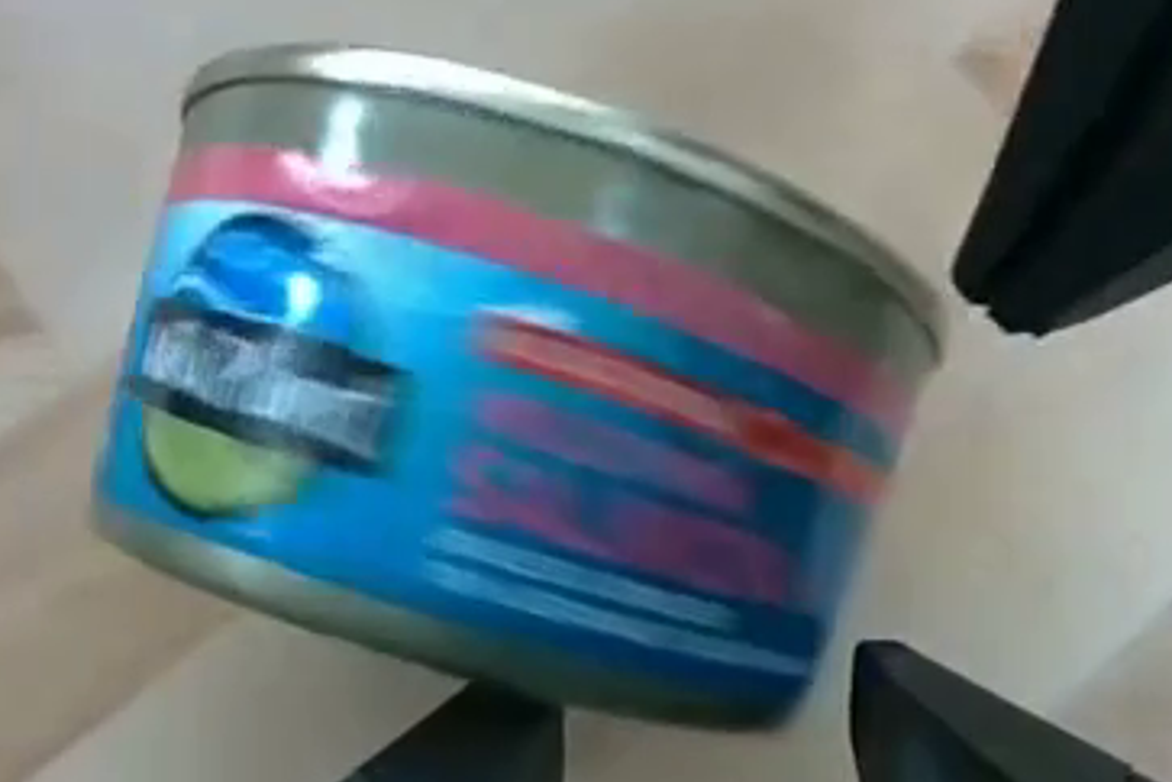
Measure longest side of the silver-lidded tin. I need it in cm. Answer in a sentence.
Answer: It's 6.7 centimetres long.
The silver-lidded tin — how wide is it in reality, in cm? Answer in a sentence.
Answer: I'd put it at 4.3 centimetres.
